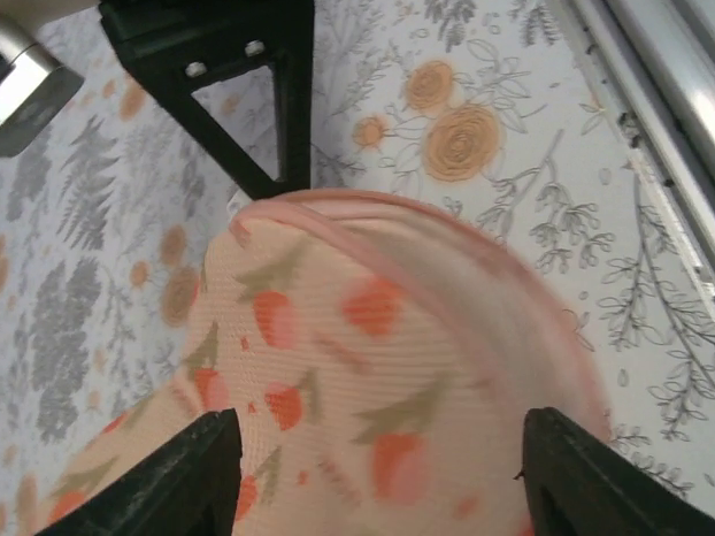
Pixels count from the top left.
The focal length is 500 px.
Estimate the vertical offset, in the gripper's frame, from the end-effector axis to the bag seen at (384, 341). Down: 0.020 m.
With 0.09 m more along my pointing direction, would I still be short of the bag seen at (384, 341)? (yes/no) No.
